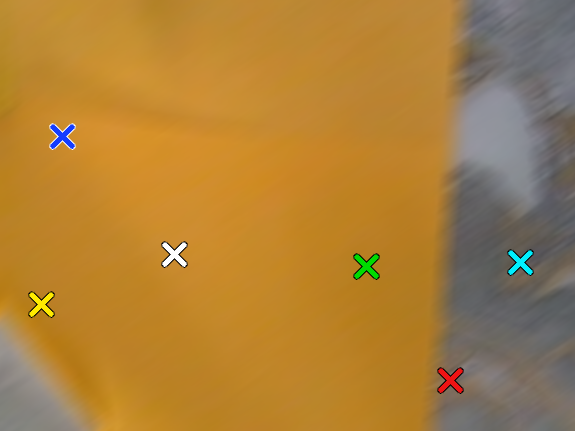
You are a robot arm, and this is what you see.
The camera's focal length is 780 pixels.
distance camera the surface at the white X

12.0 centimeters

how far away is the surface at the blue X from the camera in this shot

12.1 centimeters

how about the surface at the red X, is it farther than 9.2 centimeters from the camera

yes

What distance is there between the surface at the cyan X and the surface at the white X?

5.4 centimeters

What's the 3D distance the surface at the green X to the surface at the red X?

2.2 centimeters

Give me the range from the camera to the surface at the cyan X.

12.5 centimeters

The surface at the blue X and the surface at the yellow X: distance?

2.7 centimeters

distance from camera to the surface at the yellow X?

11.9 centimeters

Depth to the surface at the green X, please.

12.3 centimeters

